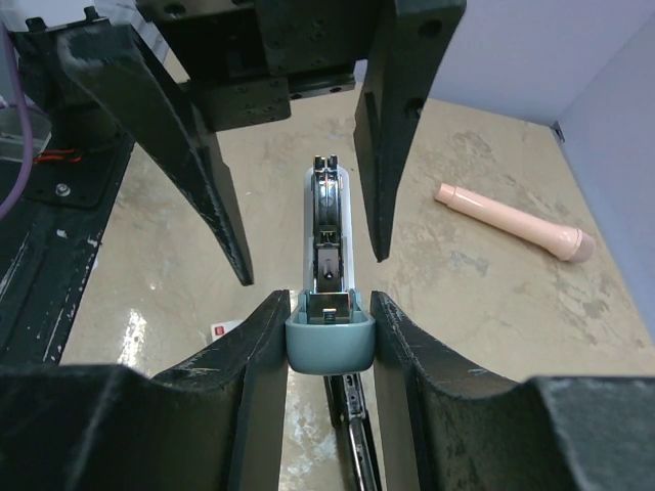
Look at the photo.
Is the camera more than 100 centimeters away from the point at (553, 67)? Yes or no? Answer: no
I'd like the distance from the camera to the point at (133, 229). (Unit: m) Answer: about 0.427 meters
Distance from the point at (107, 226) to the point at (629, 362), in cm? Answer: about 64.9 centimeters
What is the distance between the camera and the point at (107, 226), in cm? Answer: about 42.1 centimeters
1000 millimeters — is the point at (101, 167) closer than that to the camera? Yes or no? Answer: yes
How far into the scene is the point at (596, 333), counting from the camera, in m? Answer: about 0.524 meters
